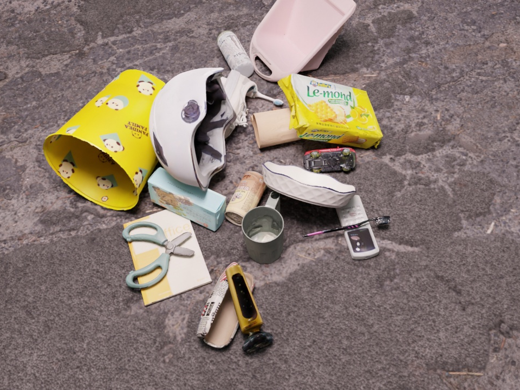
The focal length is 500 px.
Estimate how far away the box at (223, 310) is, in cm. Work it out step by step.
Edges: (239, 265), (206, 344)
Real size ≈ 16.6 cm
Size in pixels = √((239 − 206)² + (344 − 265)²) = 86 px
Depth = focal length × real size ÷ size in pixels = 500 × 16.6 ÷ 86 = 96.5 cm
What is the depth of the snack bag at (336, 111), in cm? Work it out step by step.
Edges: (278, 81), (379, 143)
Real size ≈ 27.4 cm
Size in pixels = √((379 − 278)² + (143 − 81)²) = 119 px
Depth = focal length × real size ÷ size in pixels = 500 × 27.4 ÷ 119 = 115.1 cm
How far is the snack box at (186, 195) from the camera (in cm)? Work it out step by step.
Edges: (147, 180), (224, 217)
Real size ≈ 18.7 cm
Size in pixels = √((224 − 147)² + (217 − 180)²) = 85 px
Depth = focal length × real size ÷ size in pixels = 500 × 18.7 ÷ 85 = 110.0 cm
